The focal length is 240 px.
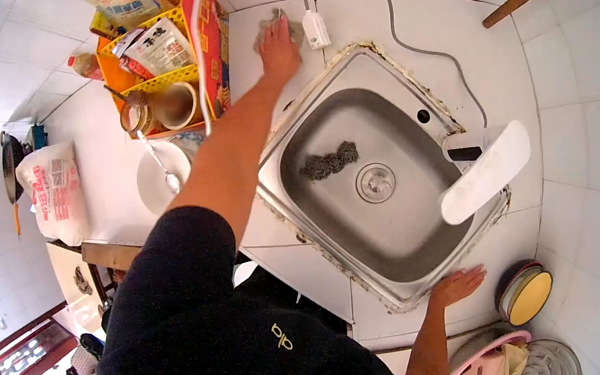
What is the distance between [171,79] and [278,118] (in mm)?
250

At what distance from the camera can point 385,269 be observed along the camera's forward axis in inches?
24.32

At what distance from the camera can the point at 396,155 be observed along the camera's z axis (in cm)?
63.9

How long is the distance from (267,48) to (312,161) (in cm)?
31.8

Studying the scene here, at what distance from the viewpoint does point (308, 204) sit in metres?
0.651

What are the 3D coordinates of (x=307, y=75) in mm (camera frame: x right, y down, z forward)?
(15, -248, 498)

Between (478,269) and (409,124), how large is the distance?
17.08 inches

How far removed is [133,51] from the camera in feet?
1.103

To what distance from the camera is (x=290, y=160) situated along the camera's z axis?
2.115 ft

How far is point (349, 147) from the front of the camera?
62.1cm

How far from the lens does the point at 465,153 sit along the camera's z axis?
43.1 centimetres

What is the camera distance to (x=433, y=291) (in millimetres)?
507

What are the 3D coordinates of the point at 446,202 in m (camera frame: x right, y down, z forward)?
(0.177, 0.018, 0.256)

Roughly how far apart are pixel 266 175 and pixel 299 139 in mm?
147

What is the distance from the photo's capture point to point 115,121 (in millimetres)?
569

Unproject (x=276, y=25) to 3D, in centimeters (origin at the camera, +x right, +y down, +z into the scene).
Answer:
(-5.5, -36.1, 45.5)
